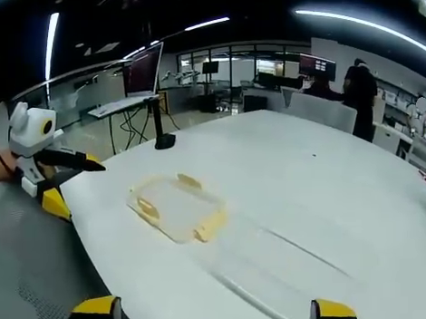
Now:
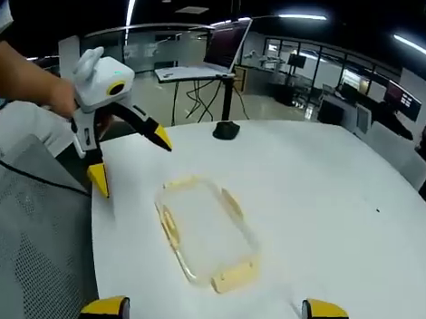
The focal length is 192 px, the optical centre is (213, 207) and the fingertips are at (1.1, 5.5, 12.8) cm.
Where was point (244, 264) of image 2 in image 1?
[214, 212]
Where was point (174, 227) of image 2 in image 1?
[152, 208]
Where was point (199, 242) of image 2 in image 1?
[174, 215]
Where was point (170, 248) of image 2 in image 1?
[153, 227]
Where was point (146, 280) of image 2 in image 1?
[141, 255]
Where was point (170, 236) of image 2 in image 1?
[150, 218]
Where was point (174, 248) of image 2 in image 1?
[156, 226]
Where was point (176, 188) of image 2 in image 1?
[140, 188]
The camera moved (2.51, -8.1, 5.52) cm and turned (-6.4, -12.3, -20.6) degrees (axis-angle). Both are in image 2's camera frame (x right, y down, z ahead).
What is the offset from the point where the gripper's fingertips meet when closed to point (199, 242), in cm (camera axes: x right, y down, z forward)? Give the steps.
In image 1: (174, 215)
Lens distortion: small
With the camera's turn undone = (174, 215) rotated by (6.4, 12.3, 20.6) degrees = (218, 187)
Disparity in y = 187 − 242 = -55 px
Pixels from centre = 187 − 207 = -20 px
Depth = (focal length × move down − pixels from centre × move ahead) ÷ disparity = (192 × (-8.1) − (-20) × 5.52) ÷ (-55) = (-1555.2 − (-110.4)) ÷ (-55) = -1444.8 ÷ (-55) = 26.3 cm
Right of the camera = (x − centre x) × depth ÷ focal length = (199 − 213) × 26.3 ÷ 192 = -1.9 cm
Down from the camera = (y − centre y) × depth ÷ focal length = (242 − 207) × 26.3 ÷ 192 = 4.8 cm
From the fingertips = (right, down, depth) − fingertips = (-1.9, 4.8, 26.3) − (1.1, 5.5, 12.8) = (-3.0, -0.7, 13.5) cm
Would closing now pinch that exact spot? no
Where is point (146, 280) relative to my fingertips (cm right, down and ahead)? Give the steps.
In image 1: (141, 255)
Lens distortion: too large to triangulate
Estimated depth ≈ 21.2 cm
Right of the camera ≈ -8.2 cm
Down from the camera ≈ 9.0 cm
From the fingertips = (right, down, depth) − fingertips = (-8.2, 9.0, 21.2) − (1.1, 5.5, 12.8) = (-9.3, 3.5, 8.4) cm
Would closing now pinch that exact spot? no
